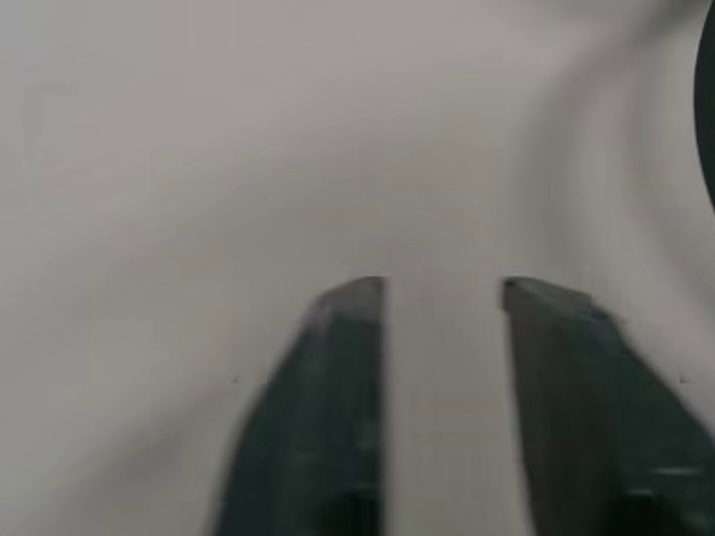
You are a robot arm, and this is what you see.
> Give the depth of point [524, 221] relative to the camera.
A. 10.8 centimetres
B. 15.6 centimetres
B
> Point [526, 207] closer than point [599, 371]?
A. Yes
B. No
B
> How far from the camera would you say point [597, 262] is?
A. 62.9 centimetres
B. 15.0 centimetres
C. 30.7 centimetres
D. 128.7 centimetres
B
> What is the depth value of point [542, 155]?
A. 33.3 centimetres
B. 66.1 centimetres
C. 8.5 centimetres
D. 16.8 centimetres
D
> Distance of point [656, 269] from the lens?
A. 14.8 centimetres
B. 2.1 centimetres
C. 4.1 centimetres
D. 7.8 centimetres
A
> Using depth, how far is point [524, 221] from point [656, 269]?
A. 2.9 centimetres
B. 11.9 centimetres
C. 5.9 centimetres
D. 24.3 centimetres
A
> So how far away from us is point [518, 306] in this picture?
A. 9.8 centimetres
B. 5.0 centimetres
C. 19.0 centimetres
D. 2.6 centimetres
A
